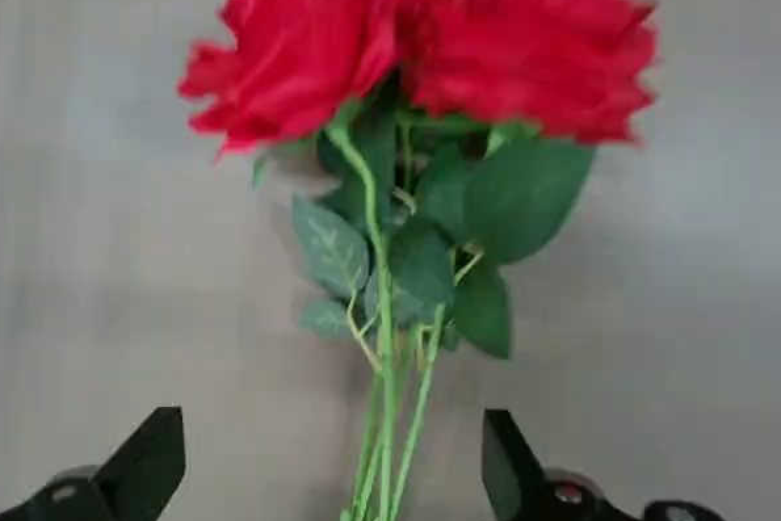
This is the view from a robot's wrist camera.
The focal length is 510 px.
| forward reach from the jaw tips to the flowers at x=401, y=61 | 5.4 centimeters |
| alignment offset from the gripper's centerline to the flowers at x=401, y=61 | right 2.2 centimeters, up 11.8 centimeters |
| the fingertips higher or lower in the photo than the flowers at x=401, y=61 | lower |
